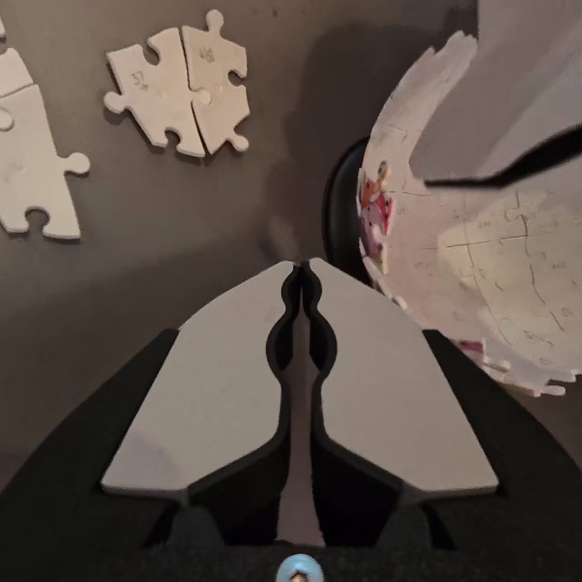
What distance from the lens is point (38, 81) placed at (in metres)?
0.116

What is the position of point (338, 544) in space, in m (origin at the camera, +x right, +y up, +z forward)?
(0.020, -0.102, 0.163)

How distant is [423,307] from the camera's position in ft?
0.478

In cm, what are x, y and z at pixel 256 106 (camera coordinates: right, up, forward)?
(-1.2, 6.8, 15.4)

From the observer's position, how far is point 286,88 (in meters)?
0.161

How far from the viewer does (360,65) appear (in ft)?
0.605

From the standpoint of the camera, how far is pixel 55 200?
115mm

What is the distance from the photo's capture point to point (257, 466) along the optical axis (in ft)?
0.222

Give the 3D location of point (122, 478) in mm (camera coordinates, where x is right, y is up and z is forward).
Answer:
(-26, -29, 65)

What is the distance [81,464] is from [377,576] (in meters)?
0.048

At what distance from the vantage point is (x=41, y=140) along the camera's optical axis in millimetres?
114

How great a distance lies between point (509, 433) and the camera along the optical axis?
70mm

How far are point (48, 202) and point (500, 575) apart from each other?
12.6cm

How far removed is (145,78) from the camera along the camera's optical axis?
0.130 m
